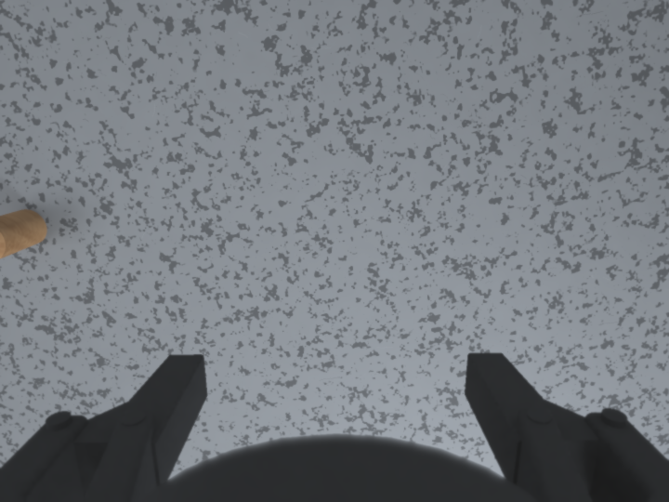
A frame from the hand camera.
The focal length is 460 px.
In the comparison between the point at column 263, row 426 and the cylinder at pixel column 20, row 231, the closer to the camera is the cylinder at pixel column 20, row 231.
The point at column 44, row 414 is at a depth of 33.1 centimeters.
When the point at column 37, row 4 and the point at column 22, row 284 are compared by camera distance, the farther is the point at column 22, row 284.
